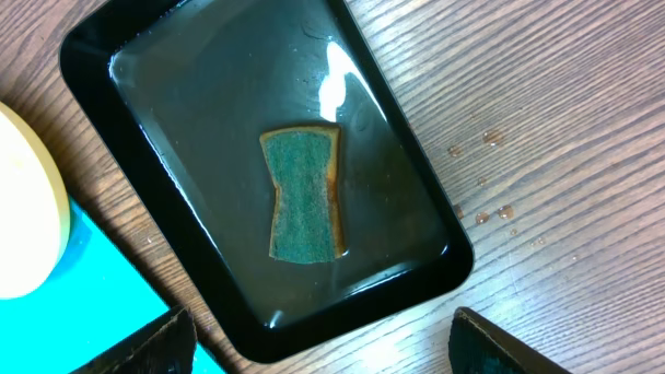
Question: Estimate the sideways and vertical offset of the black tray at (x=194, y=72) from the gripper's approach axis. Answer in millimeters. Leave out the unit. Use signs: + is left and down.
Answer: 95, -45

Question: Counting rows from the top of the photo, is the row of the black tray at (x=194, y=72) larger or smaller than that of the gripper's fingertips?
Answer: smaller

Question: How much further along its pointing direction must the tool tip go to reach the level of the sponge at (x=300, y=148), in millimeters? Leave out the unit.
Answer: 176

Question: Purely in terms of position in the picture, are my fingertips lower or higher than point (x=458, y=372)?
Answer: higher

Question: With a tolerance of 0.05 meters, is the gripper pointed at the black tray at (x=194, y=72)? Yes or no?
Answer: no

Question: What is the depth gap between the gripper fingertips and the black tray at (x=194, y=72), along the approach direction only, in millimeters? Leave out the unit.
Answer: 203

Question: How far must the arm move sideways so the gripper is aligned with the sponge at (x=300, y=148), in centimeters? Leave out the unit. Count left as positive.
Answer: 1.6

